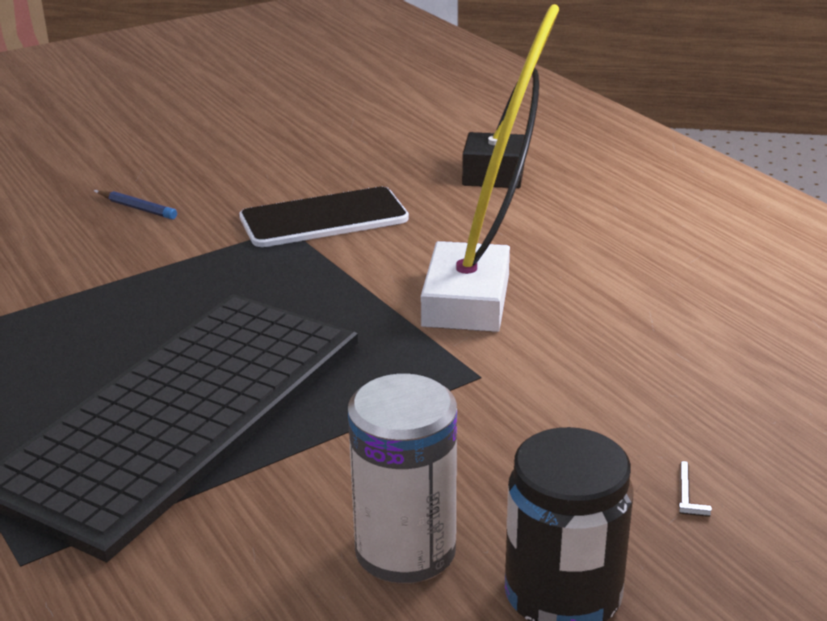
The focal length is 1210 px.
> distance camera the jar located at [568, 525]
Round it. Use a full sentence.
As far as I can tell, the jar located at [568, 525] is 68 centimetres from the camera.
> How much depth separates the hex key located at [686, 495] from the pencil located at [140, 204]? Round it. Use a full sentence.
Relative to the camera, the pencil located at [140, 204] is deeper than the hex key located at [686, 495] by 39 centimetres.
> Which is the far one, the point at [514, 560] or the phone located at [322, 216]? Use a full sentence.
Between the point at [514, 560] and the phone located at [322, 216], the more distant from the lens is the phone located at [322, 216].
